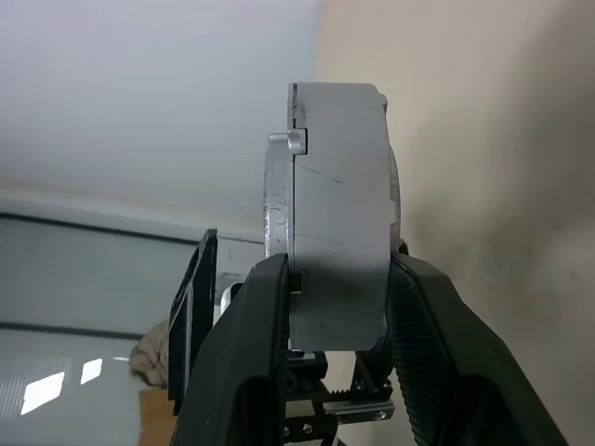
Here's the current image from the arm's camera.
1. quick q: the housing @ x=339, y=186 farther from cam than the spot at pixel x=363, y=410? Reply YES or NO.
NO.
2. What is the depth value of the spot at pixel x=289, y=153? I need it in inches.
Roughly 3.7 inches.
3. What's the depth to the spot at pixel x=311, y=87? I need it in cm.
Roughly 10.6 centimeters.
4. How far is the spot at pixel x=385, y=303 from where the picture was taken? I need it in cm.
Roughly 9.3 centimeters.
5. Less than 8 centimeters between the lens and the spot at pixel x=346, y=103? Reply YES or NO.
NO.
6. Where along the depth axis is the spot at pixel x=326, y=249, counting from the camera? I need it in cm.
Roughly 8.9 centimeters.
